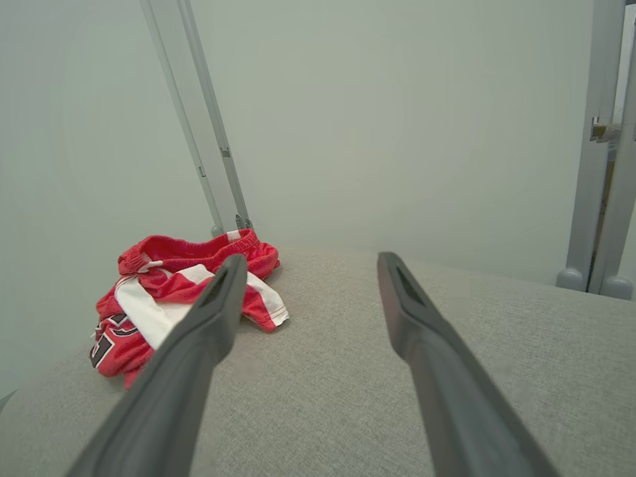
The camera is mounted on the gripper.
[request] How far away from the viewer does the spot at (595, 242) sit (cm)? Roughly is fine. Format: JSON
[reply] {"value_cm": 58}
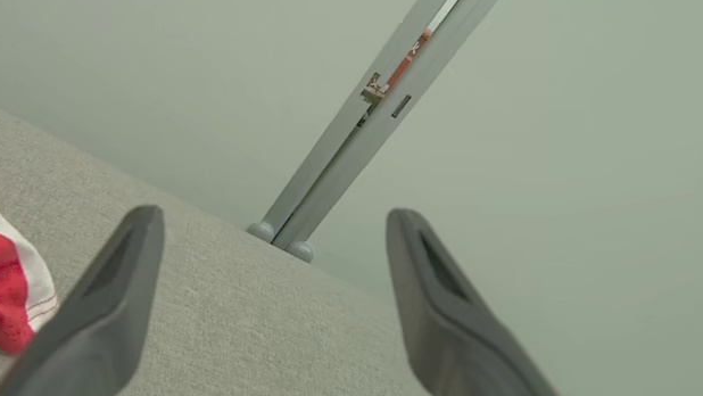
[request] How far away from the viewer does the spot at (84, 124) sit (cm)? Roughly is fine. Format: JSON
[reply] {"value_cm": 70}
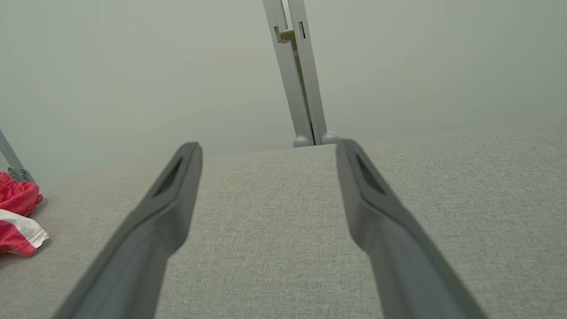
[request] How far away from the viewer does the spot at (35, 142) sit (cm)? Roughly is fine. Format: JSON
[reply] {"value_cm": 103}
